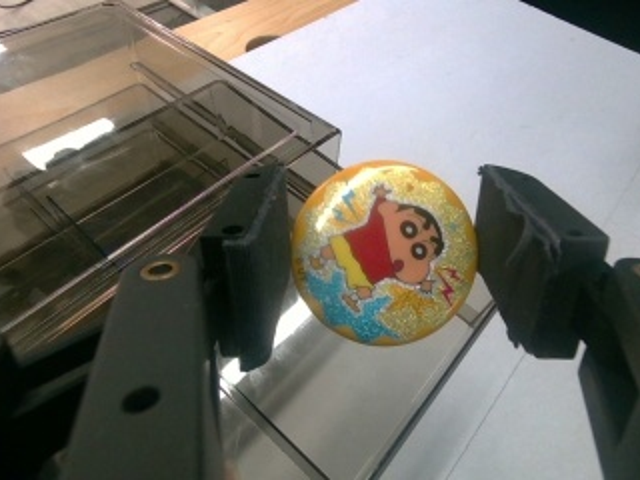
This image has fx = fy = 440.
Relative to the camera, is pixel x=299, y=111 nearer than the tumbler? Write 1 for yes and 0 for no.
no tumbler in this image
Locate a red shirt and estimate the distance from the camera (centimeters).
x=385, y=251, 9.1 centimetres
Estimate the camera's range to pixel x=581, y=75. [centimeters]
37.9 centimetres
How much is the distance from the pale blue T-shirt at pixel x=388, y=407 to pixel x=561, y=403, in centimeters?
pale blue T-shirt not visible
